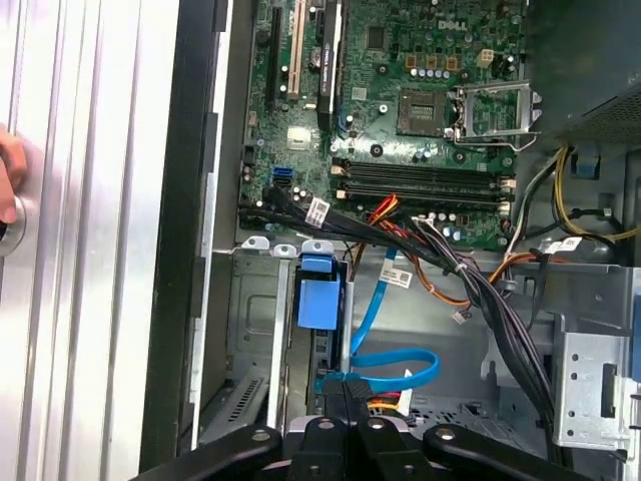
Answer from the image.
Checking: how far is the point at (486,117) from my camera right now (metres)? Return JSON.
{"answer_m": 0.359}
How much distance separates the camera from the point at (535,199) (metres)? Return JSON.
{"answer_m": 0.363}
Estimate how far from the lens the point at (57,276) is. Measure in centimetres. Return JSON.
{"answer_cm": 38.2}
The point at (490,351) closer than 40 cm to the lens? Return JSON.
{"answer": true}
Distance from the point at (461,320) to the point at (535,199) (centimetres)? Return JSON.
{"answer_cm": 13.0}
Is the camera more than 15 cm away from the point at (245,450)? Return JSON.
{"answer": false}
